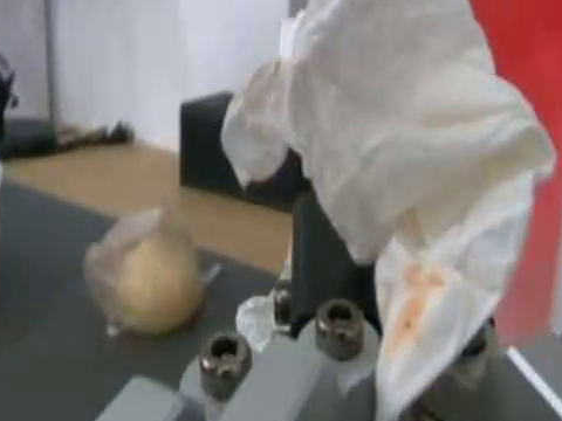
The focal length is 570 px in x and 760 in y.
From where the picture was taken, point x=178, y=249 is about 51.2 cm away.
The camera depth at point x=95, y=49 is 111.9 cm.
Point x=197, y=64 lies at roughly 100.0 cm from the camera.
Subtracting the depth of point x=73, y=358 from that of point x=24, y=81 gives 69.8 cm.
